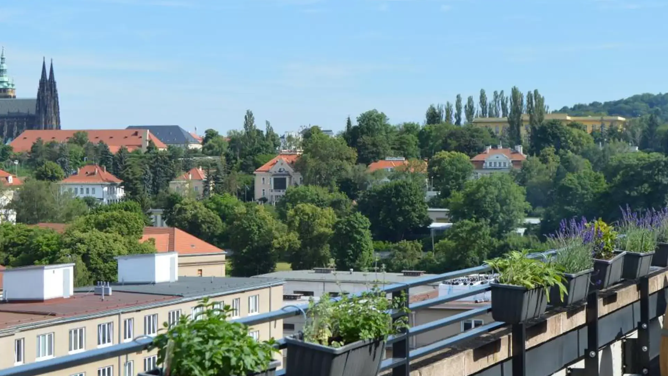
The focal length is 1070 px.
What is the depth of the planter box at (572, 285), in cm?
610.5
